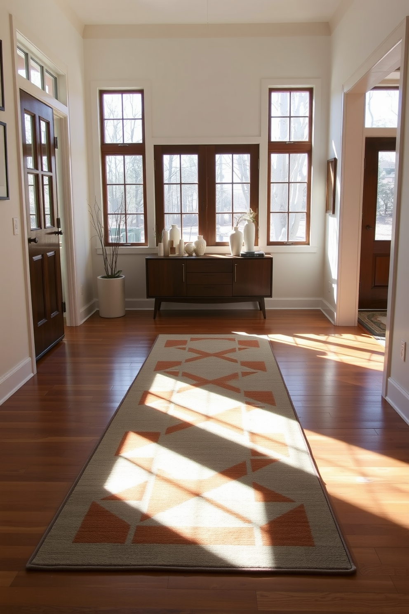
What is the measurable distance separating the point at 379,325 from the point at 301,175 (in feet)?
6.99

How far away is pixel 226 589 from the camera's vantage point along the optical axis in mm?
1908

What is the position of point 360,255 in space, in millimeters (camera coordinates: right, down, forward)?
(2011, -660, 6801)

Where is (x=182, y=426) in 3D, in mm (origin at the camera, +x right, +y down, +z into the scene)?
(-139, 736, 3273)

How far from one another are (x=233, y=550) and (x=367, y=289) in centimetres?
526

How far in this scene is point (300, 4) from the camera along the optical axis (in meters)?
5.69

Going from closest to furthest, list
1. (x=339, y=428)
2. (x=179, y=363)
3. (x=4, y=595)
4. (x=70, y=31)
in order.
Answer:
(x=4, y=595) < (x=339, y=428) < (x=179, y=363) < (x=70, y=31)

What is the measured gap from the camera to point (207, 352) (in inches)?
193

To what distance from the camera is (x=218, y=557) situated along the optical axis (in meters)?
2.05

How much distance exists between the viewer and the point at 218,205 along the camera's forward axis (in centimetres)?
670

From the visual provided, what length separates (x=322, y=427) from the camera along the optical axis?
327 cm

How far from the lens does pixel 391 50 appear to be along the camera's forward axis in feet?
12.8

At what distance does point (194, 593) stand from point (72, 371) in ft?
9.11

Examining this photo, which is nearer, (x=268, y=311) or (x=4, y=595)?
(x=4, y=595)

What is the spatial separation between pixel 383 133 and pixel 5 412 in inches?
208

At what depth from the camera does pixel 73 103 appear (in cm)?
588

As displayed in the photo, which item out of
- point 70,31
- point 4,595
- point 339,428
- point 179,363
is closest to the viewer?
point 4,595

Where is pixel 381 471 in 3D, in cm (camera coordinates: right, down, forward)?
(92, 85, 274)

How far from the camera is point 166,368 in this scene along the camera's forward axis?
4.42 m

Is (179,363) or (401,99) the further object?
(179,363)

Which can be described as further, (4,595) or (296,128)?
(296,128)

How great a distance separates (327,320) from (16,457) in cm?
418

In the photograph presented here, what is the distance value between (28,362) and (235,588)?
288 cm
